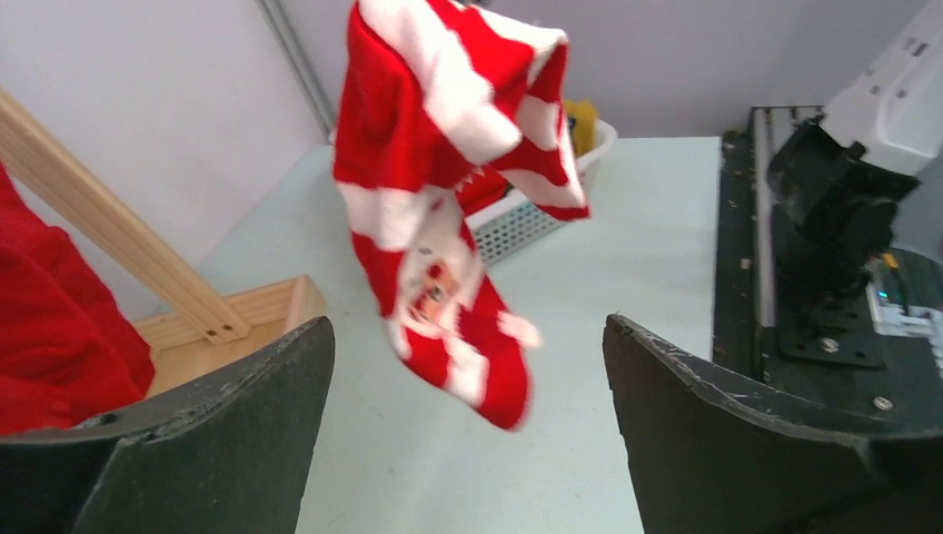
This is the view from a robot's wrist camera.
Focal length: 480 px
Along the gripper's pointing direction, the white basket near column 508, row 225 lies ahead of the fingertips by 28cm.
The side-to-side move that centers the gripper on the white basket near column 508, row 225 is 4cm right.
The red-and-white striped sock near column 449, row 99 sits 7cm from the gripper's fingertips.
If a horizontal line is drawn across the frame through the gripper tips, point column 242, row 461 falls below it.
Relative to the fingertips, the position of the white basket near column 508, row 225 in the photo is higher.
